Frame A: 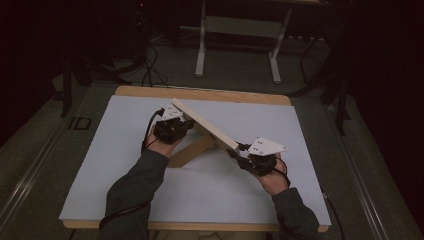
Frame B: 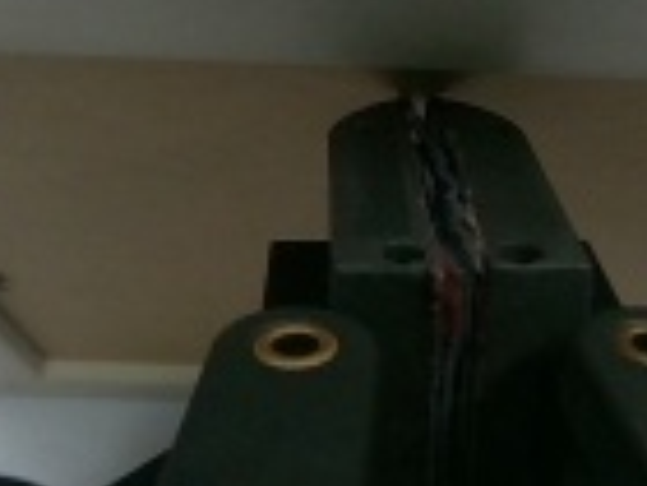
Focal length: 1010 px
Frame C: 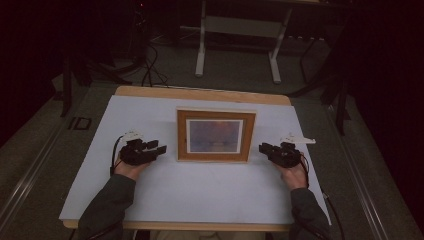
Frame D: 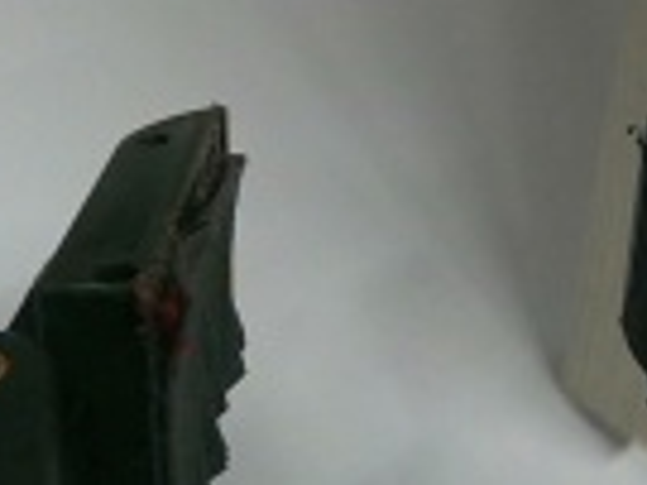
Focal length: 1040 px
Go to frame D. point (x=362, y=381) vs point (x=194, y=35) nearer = point (x=362, y=381)
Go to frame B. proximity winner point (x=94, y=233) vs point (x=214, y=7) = point (x=214, y=7)
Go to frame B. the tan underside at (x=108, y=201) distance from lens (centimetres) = 16.4
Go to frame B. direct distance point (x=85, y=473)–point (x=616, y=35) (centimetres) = 19.0
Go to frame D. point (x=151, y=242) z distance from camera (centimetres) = 7.8
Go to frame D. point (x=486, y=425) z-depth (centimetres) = 16.7
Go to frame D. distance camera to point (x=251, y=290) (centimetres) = 17.0
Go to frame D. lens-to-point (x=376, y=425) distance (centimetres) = 16.1
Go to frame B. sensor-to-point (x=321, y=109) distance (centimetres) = 11.8
